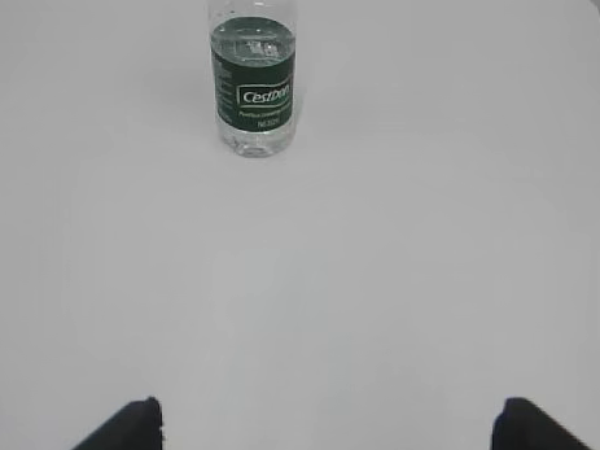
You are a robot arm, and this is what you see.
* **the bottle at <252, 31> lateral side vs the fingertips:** Left.
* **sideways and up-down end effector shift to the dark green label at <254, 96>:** Left by 1.6 inches, then up by 0.4 inches.
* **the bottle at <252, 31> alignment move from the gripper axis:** Left by 1.6 inches, then up by 2.1 inches.
